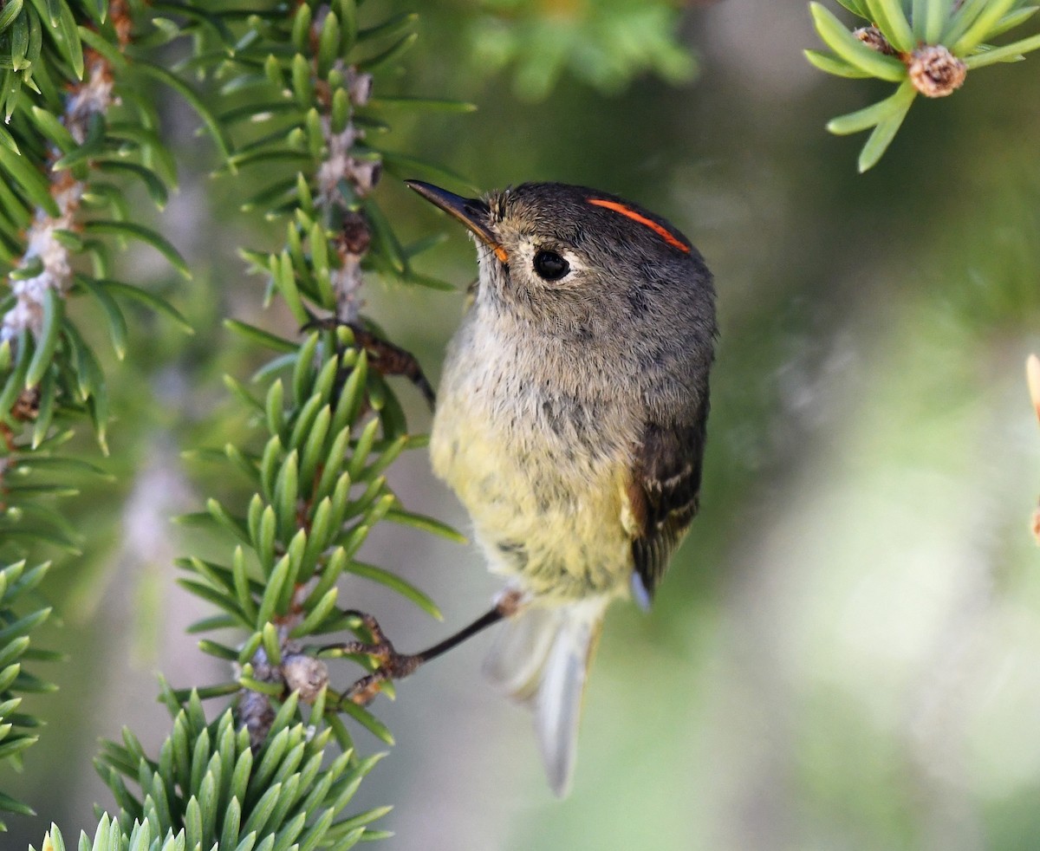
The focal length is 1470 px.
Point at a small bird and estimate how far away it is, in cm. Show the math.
Position in the image: (574, 422)
Edges: (557, 793), (582, 190)
Size in pixels = √((582 - 557)² + (793 - 190)²) = 604 px
Actual size ≈ 6.8 cm
Distance from the camera = focal length × actual size / size in pixels = 1470 × 6.8 / 604 = 16.5 cm
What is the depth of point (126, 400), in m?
0.152
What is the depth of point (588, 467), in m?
0.162
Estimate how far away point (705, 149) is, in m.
0.163
